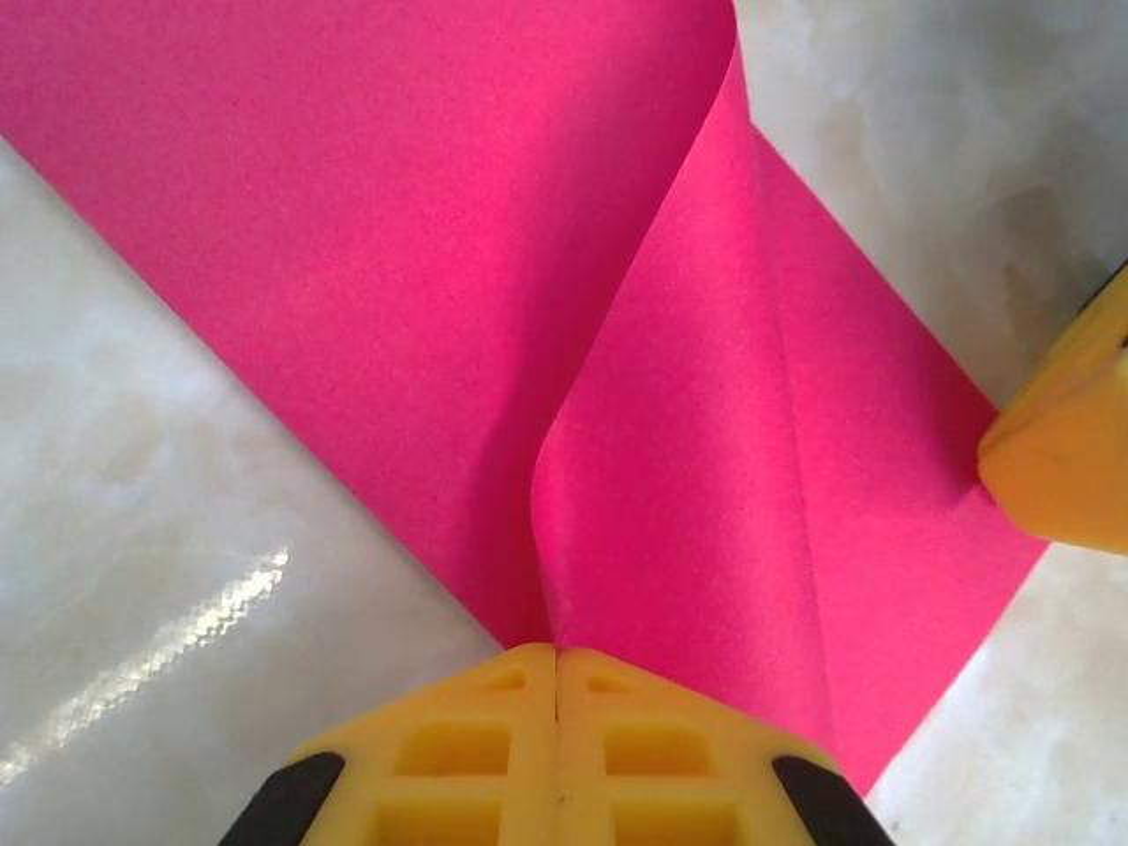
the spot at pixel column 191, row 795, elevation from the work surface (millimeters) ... 0
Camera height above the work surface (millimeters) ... 105
